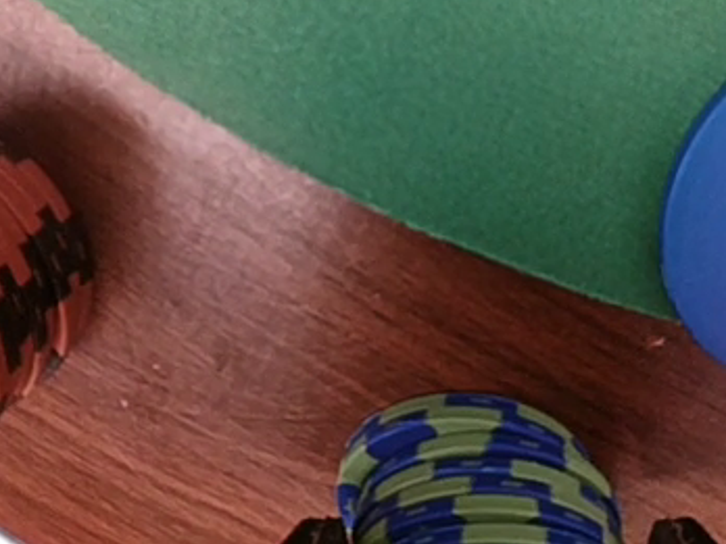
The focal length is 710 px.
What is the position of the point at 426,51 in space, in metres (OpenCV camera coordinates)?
(0.007, -0.024, 0.074)

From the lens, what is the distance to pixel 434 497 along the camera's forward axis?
0.088m

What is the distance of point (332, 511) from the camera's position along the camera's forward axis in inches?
4.63

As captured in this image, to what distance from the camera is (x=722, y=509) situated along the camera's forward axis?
0.341ft

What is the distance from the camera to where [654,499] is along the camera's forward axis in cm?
10.5

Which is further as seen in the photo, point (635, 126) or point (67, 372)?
point (67, 372)

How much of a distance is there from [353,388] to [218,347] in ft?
0.068

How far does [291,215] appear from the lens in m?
0.090

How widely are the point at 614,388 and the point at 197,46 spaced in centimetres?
7.1

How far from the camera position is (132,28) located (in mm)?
79

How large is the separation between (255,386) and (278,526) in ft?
0.108

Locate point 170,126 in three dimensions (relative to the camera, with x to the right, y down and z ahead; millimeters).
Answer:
(-25, -18, 87)

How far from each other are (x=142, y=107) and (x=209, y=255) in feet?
0.072

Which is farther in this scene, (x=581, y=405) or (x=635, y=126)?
(x=581, y=405)

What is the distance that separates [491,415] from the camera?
0.095 m

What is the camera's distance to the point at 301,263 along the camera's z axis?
94mm

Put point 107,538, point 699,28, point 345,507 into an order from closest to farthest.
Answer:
point 699,28 < point 345,507 < point 107,538

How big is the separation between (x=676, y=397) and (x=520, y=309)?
0.028 meters

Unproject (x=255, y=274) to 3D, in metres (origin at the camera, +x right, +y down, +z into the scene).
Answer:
(-0.015, 0.000, 0.096)

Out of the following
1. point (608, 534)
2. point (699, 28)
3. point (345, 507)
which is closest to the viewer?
point (699, 28)

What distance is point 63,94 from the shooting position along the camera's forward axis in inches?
3.48

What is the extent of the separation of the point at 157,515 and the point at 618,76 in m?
0.113

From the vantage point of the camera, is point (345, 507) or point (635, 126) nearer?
point (635, 126)
